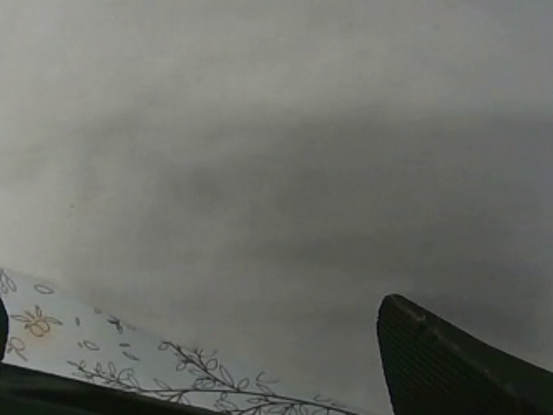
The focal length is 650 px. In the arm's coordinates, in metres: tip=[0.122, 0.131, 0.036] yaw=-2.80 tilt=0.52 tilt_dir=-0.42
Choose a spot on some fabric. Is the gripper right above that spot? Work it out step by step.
Fabric: pixel (238, 80)
Going straight down, the gripper lands at: (229, 256)
Gap right in the picture ≈ 0.002 m
Gap up in the picture ≈ 0.047 m
Picture right, in the arm's axes = (cos(yaw), sin(yaw)) = (cos(-2.80), sin(-2.80)) = (-0.942, -0.335)
Picture up, in the arm's axes = (-sin(yaw), cos(yaw)) = (0.335, -0.942)
Move = gap right * picture right + gap up * picture up = 0.002 * (-0.942, -0.335) + 0.047 * (0.335, -0.942) = (0.014, -0.045) m
New position = tip + move = (0.122, 0.131) + (0.014, -0.045) = (0.136, 0.086) m
Distance to move = sqrt(0.014^2 + (-0.045)^2) = 0.047 m
Lined up (within 0.02 m)? 0.047 >= 0.02, so no
